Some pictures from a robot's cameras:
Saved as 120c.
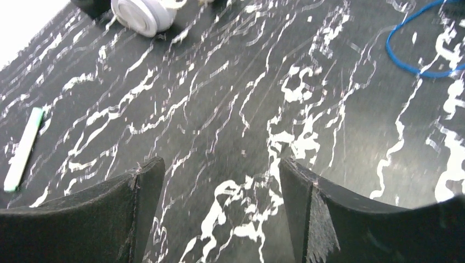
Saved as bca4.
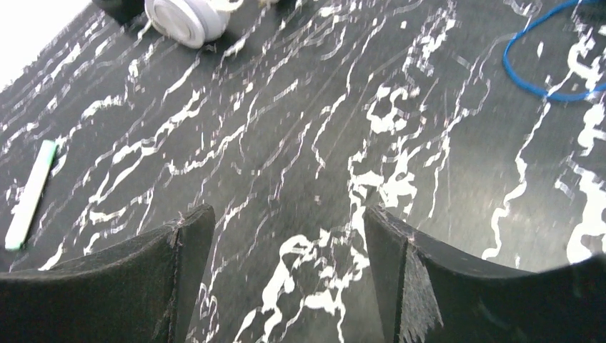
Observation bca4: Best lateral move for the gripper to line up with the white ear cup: left.
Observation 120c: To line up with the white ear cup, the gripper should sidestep left.
